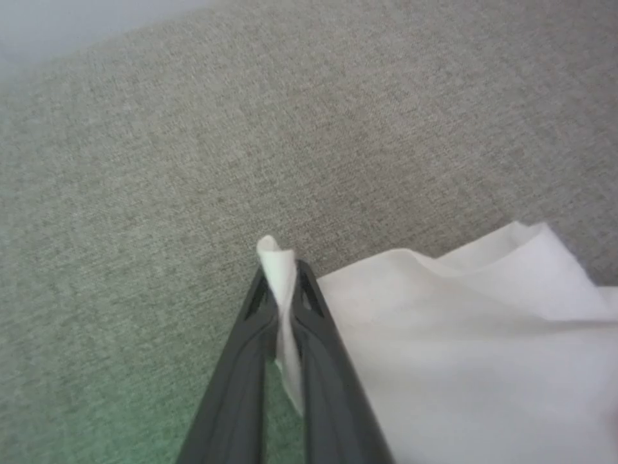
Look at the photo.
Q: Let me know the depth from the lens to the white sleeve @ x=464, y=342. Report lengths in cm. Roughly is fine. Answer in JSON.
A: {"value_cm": 10}
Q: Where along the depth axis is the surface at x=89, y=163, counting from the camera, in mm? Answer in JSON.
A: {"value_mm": 117}
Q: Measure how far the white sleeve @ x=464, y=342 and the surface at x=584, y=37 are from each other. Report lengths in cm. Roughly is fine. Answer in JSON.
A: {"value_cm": 17}
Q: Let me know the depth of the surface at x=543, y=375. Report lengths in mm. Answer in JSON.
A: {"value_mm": 95}
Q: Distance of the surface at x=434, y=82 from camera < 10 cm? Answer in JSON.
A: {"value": false}
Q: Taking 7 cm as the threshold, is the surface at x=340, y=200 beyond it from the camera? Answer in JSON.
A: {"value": true}
